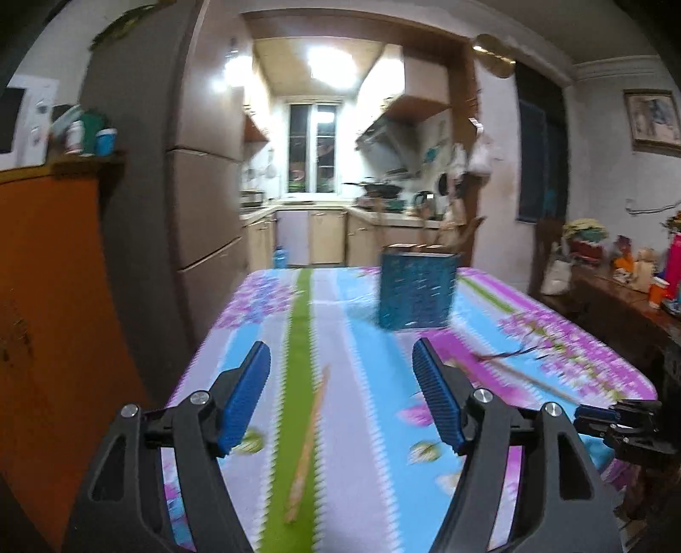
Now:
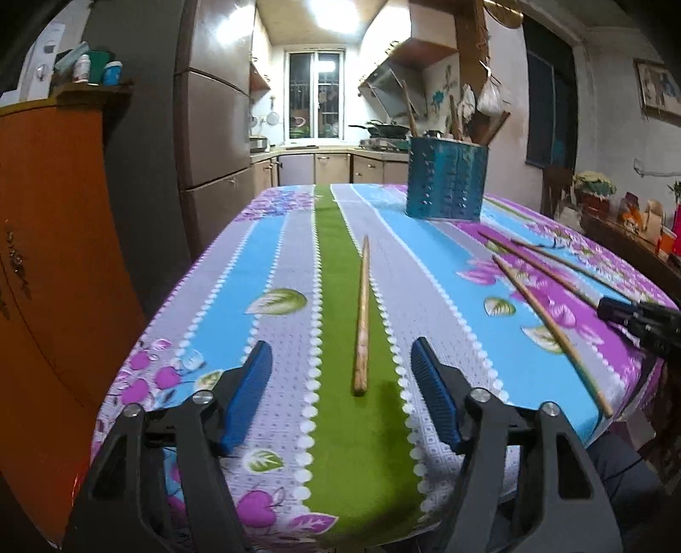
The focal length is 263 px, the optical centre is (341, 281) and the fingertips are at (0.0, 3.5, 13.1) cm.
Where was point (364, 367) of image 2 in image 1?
[293, 508]
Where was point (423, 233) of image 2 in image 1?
[383, 355]
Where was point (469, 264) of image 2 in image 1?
[414, 399]
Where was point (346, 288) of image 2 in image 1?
[299, 429]
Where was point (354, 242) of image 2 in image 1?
[317, 370]
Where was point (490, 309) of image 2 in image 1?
[415, 455]
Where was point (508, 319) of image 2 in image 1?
[427, 467]
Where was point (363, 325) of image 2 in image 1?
[298, 474]
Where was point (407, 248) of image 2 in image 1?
[362, 379]
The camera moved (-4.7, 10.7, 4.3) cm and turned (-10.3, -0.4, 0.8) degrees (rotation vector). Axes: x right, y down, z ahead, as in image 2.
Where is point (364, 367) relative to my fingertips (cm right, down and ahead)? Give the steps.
Match in image 1: (293, 508)
Lens distortion: too large to triangulate
Depth ≈ 13.9 cm
Right of the camera ≈ 1.2 cm
Down from the camera ≈ 4.8 cm
Offset = (right, down, depth) - fingertips = (1.2, 4.8, 13.9) - (0.0, 3.5, 13.1) = (1.2, 1.3, 0.8) cm
Between the fingers? maybe
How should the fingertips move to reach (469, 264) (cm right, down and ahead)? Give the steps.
Match in image 1: (414, 399)
Lens distortion: too large to triangulate
Depth ≈ 26.5 cm
Right of the camera ≈ 14.1 cm
Down from the camera ≈ -1.9 cm
Offset = (right, down, depth) - fingertips = (14.1, -1.9, 26.5) - (0.0, 3.5, 13.1) = (14.1, -5.4, 13.4) cm
Between the fingers? no
